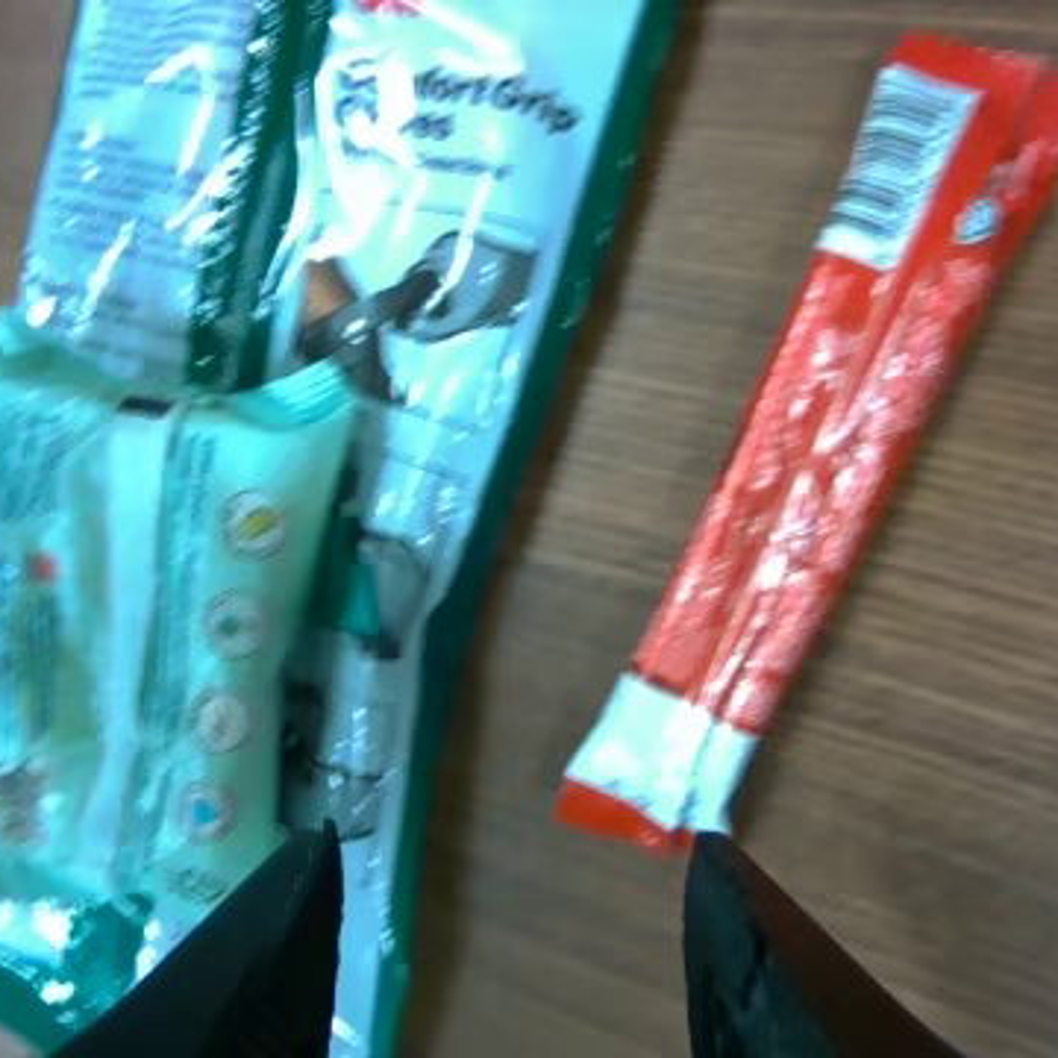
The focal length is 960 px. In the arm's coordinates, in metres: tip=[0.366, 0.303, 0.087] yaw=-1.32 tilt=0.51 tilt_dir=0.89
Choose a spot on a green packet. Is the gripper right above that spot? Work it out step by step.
Green packet: pixel (98, 809)
Where the gripper would land: (658, 704)
Offset right in the picture ≈ -0.110 m
Offset up in the picture ≈ -0.025 m
Picture right, in the arm's axes = (cos(yaw), sin(yaw)) = (cos(-1.32), sin(-1.32)) = (0.248, -0.969)
Picture up, in the arm's axes = (-sin(yaw), cos(yaw)) = (0.969, 0.248)
Move = offset right × picture right + offset up × picture up = -0.110 × (0.248, -0.969) + (-0.025) × (0.969, 0.248) = (-0.052, 0.100) m
New position = tip + move = (0.366, 0.303) + (-0.052, 0.100) = (0.314, 0.403) m
Length of the move = √((-0.052)² + 0.100²) = 0.113 m
Lined up (within 0.02 m)? 0.113 ≥ 0.02, so no
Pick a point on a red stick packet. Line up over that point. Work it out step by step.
Red stick packet: pixel (974, 121)
Where the gripper would land: (658, 704)
Offset right in the picture ≈ 0.052 m
Offset up in the picture ≈ 0.100 m
Picture right, in the arm's axes = (cos(yaw), sin(yaw)) = (cos(-1.32), sin(-1.32)) = (0.248, -0.969)
Picture up, in the arm's axes = (-sin(yaw), cos(yaw)) = (0.969, 0.248)
Move = offset right × picture right + offset up × picture up = 0.052 × (0.248, -0.969) + 0.100 × (0.969, 0.248) = (0.110, -0.026) m
New position = tip + move = (0.366, 0.303) + (0.110, -0.026) = (0.476, 0.277) m
Length of the move = √(0.110² + (-0.026)²) = 0.113 m
Lined up before the move (within 0.02 m)? 0.113 ≥ 0.02, so no
